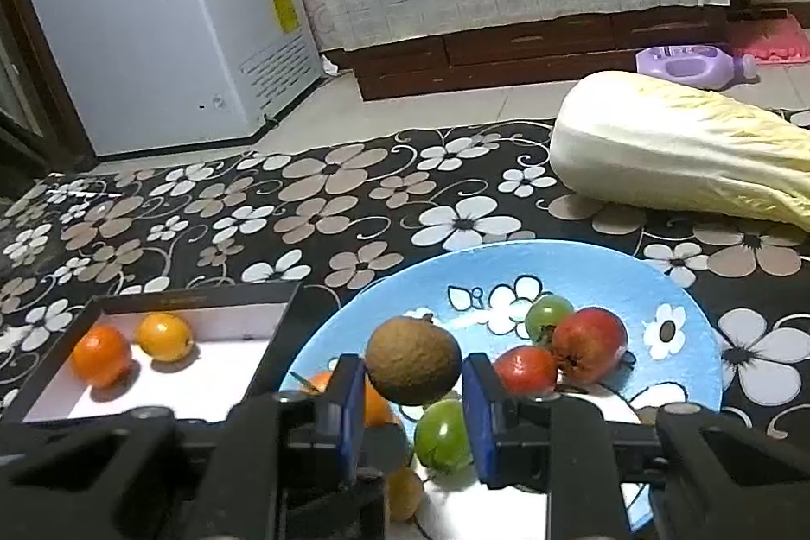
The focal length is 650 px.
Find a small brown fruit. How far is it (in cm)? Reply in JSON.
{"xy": [413, 360], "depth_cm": 14.2}
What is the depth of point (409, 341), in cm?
14.4
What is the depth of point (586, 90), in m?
0.394
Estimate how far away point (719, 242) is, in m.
0.357
